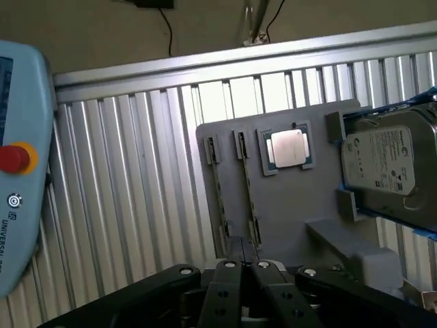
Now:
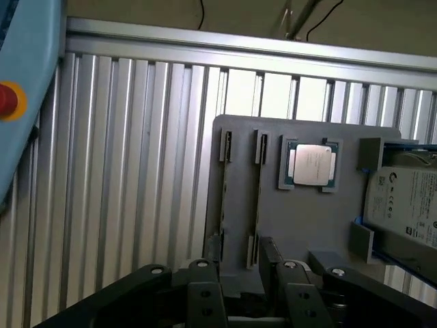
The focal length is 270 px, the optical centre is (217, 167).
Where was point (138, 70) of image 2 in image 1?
[121, 105]
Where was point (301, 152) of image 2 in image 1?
[276, 140]
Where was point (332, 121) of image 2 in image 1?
[297, 106]
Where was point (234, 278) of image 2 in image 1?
hidden
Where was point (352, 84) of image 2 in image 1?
[307, 70]
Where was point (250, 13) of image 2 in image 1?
[214, 19]
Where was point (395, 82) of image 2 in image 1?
[342, 59]
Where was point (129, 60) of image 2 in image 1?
[112, 98]
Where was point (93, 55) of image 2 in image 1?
[81, 101]
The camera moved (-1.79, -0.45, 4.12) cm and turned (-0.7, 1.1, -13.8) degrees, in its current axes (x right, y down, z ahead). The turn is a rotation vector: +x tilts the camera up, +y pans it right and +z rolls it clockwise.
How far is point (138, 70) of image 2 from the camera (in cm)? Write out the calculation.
Same point in image 1: (121, 105)
Lens distortion: small
Corrected for the turn = (121, 105) rotated by (0.7, -1.1, 13.8) degrees = (133, 79)
Disparity in y = 79 - 70 = 9 px, too small to triangulate
Depth ≈ 29.5 cm
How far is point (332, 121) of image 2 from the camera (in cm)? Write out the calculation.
Same point in image 1: (297, 106)
Lens distortion: small
Corrected for the turn = (297, 106) rotated by (0.7, -1.1, 13.8) degrees = (304, 123)
Disparity in x = 304 - 332 = -28 px
Pixels from centre = 304 - 217 = 87 px
Depth = (focal length * move right - pixels from centre * move ahead) / disparity = (270 * (-1.79) - 87 * 4.12) / (-28) = (-483.3 - 358.44) / (-28) = -841.74 / (-28) = 30.1 cm
